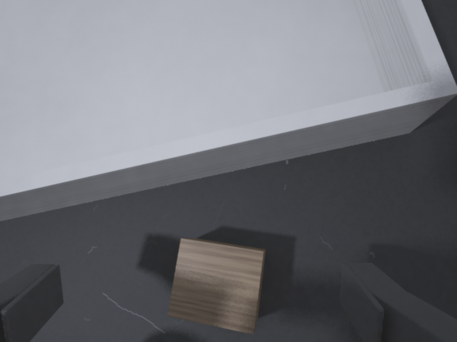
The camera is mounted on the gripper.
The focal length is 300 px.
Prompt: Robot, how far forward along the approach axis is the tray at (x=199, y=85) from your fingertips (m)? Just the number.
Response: 0.068

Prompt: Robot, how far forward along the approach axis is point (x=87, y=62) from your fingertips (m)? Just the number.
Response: 0.087

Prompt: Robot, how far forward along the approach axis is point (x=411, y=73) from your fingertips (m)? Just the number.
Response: 0.022

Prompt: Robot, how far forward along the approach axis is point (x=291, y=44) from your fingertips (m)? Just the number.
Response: 0.069

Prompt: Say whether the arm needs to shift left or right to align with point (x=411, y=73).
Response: right

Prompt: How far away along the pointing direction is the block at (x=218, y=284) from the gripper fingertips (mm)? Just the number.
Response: 7

